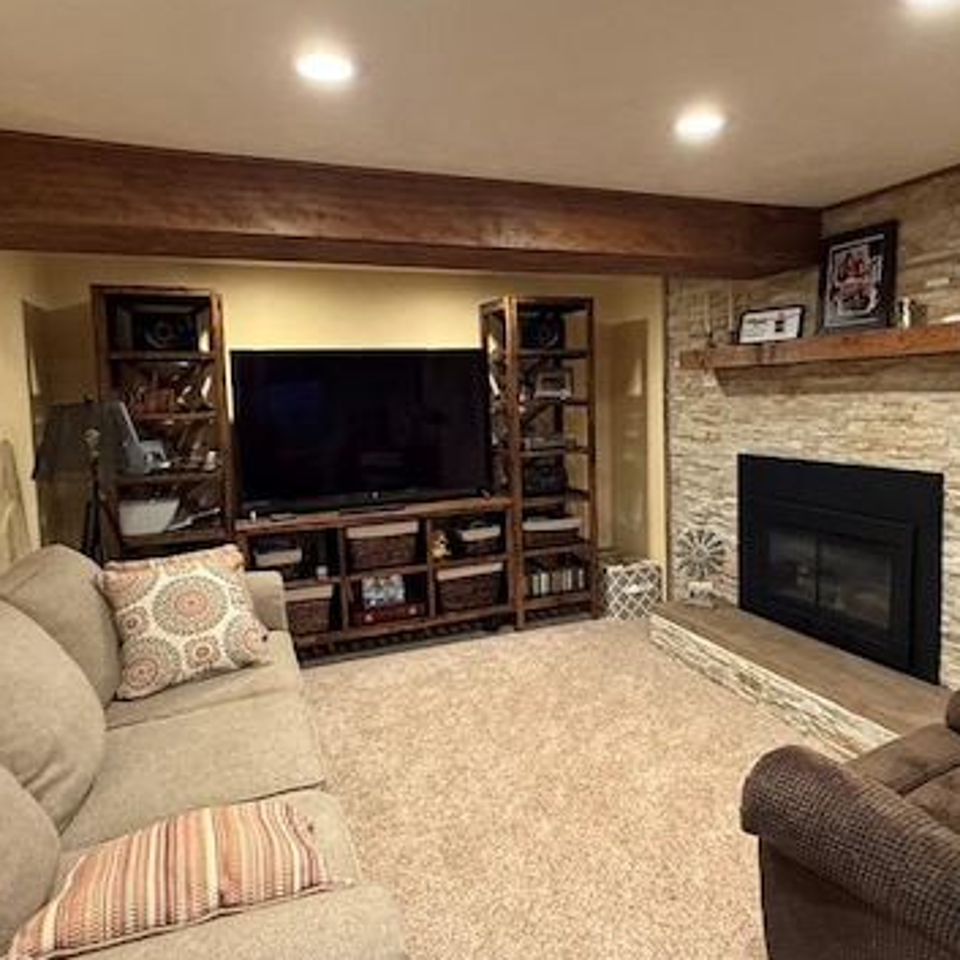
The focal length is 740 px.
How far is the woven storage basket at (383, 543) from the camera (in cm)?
395.7
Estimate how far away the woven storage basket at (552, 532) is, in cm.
431.2
